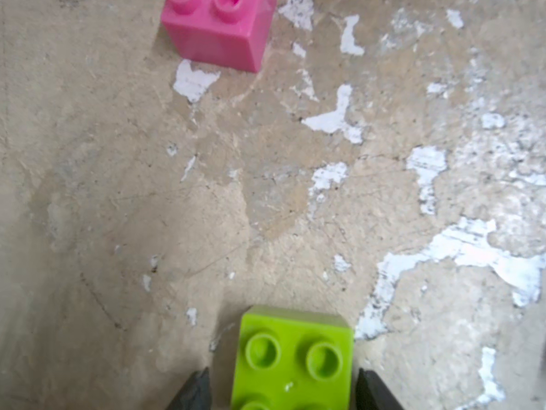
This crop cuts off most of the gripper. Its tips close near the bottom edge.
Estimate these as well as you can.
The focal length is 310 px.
* **fingertip offset to the pink brick at column 222, row 6:** 1 inch left, 4 inches up, 2 inches forward
* **Cam-frame end effector up/down to face the lime brick at column 290, row 383:** up
